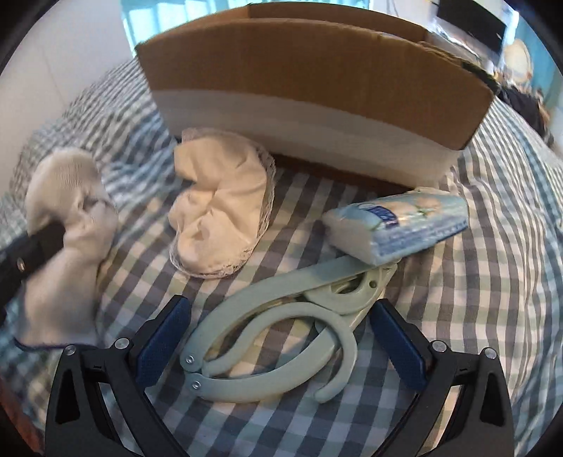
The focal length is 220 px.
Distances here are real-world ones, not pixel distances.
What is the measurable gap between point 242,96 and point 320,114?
0.043 meters

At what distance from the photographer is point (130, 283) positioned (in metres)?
0.101

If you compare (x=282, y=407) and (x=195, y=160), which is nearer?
(x=282, y=407)

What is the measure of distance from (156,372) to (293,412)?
0.199ft

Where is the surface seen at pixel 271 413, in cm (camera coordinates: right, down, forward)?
(-0.4, 7.9, 7.2)

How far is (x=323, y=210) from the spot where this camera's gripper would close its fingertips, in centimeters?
5.9

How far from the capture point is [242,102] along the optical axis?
0.342 feet

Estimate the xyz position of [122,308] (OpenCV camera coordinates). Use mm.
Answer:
(-88, 40, 92)

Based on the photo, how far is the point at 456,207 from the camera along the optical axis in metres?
0.082

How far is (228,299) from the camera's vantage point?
97 mm

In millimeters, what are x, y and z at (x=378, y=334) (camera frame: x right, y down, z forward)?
(47, 47, 89)

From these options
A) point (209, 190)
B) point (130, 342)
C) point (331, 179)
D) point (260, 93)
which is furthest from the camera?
point (331, 179)

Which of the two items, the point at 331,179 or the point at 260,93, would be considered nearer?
the point at 260,93

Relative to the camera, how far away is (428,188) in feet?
0.368

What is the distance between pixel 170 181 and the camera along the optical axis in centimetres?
15.7

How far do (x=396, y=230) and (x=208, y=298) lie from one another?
92 millimetres

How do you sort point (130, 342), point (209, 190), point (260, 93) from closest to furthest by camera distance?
point (130, 342), point (260, 93), point (209, 190)

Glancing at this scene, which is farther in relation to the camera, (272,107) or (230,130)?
(230,130)

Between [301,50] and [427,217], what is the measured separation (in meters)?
0.092

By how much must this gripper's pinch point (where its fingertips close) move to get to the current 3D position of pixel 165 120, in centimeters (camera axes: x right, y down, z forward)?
(-9.2, -12.8, 0.6)

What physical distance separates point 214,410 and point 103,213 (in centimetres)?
11.7

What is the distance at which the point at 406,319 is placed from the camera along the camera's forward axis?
0.304 ft

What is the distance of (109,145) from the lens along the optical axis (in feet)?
0.575

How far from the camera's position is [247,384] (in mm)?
76

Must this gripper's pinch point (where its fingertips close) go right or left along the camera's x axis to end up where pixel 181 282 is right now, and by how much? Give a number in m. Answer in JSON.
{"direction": "left", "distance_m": 0.056}

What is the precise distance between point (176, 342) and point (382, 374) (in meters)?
0.098

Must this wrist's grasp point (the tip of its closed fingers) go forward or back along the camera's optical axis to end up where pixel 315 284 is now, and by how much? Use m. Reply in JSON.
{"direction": "back", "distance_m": 0.030}
